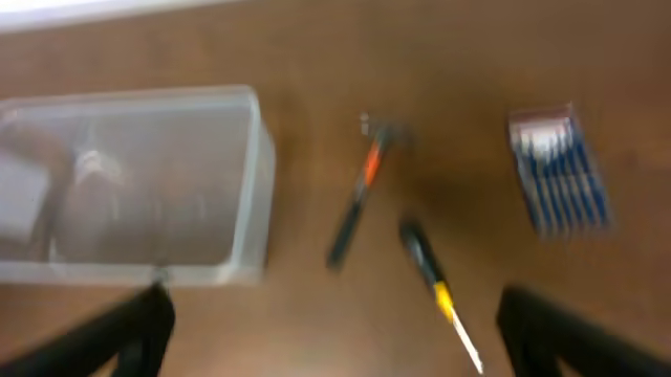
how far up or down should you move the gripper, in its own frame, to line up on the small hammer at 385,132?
down 1.5 inches

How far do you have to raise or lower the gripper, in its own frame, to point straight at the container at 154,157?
down 3.1 inches

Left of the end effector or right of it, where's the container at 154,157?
left

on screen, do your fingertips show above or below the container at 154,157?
below

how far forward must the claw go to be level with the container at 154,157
13.7 inches

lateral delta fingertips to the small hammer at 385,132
right 2.4 inches

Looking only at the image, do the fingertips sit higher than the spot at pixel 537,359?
yes

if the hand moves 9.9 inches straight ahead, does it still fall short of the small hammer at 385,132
yes

